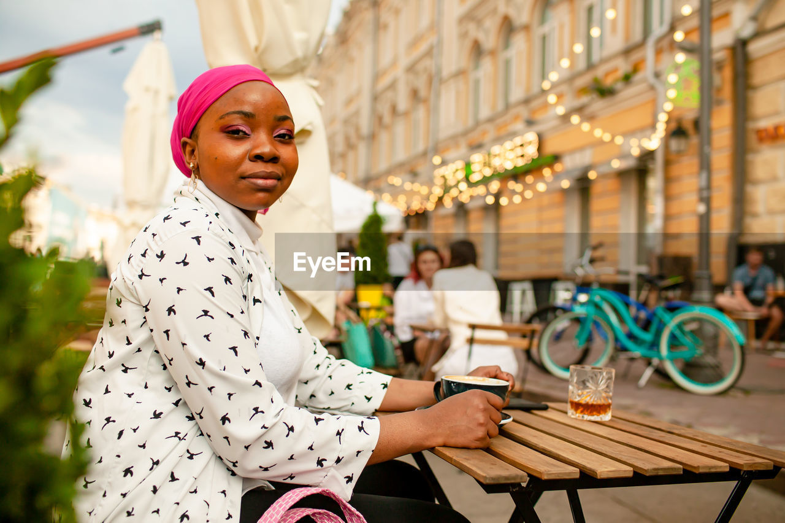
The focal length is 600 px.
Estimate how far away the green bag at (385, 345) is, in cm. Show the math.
Edge pixels: (379, 322), (387, 368)
Physical size ≈ 35.1 cm
Apparent size = √((387 − 379)² + (368 − 322)²) = 47 px
Depth = focal length × physical size / apparent size = 600 × 35.1 / 47 = 448.1 cm
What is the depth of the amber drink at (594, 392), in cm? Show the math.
Edge pixels: (590, 365), (590, 420)
Physical size ≈ 15.1 cm
Apparent size = 420 − 365 = 55 px
Depth = focal length × physical size / apparent size = 600 × 15.1 / 55 = 164.7 cm
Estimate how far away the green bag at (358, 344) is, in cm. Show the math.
Edge pixels: (352, 322), (360, 366)
Physical size ≈ 30.3 cm
Apparent size = √((360 − 352)² + (366 − 322)²) = 45 px
Depth = focal length × physical size / apparent size = 600 × 30.3 / 45 = 404.0 cm
